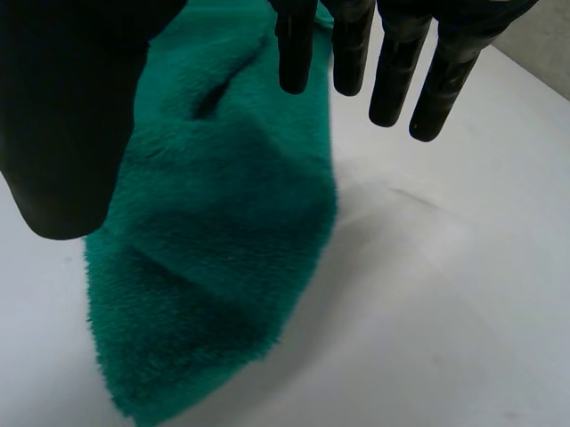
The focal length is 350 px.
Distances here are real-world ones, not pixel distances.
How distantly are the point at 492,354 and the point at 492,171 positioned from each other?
0.622ft

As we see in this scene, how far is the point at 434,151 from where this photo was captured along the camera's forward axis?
30.9cm

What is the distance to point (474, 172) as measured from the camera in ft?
1.018

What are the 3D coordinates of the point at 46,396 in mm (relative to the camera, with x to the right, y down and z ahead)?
(-90, 71, 133)

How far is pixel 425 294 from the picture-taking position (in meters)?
0.205

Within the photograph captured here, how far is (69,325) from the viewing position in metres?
0.149

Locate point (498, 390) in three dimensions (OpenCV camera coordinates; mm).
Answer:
(113, 94, 181)

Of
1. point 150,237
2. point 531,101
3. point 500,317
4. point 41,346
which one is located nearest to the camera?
point 41,346

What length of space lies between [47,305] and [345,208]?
0.545 ft

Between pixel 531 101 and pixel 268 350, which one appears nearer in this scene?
pixel 268 350

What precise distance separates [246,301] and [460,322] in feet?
0.414

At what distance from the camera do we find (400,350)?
0.176 m

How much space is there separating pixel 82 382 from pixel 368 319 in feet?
0.433

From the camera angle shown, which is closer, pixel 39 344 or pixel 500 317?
pixel 39 344

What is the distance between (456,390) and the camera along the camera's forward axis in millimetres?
173

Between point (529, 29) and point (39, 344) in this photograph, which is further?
point (529, 29)

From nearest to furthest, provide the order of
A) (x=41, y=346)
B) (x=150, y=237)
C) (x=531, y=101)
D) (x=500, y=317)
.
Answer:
(x=41, y=346)
(x=150, y=237)
(x=500, y=317)
(x=531, y=101)

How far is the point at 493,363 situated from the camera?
0.191m

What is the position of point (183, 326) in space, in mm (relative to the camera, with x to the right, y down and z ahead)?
(-43, 51, 155)

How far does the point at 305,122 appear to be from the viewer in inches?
10.41

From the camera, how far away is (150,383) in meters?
0.141

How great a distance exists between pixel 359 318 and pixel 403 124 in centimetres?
20.4
